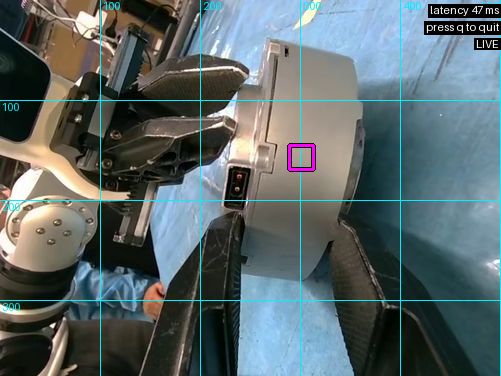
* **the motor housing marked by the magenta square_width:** 3.9 cm
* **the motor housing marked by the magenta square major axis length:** 7.6 cm
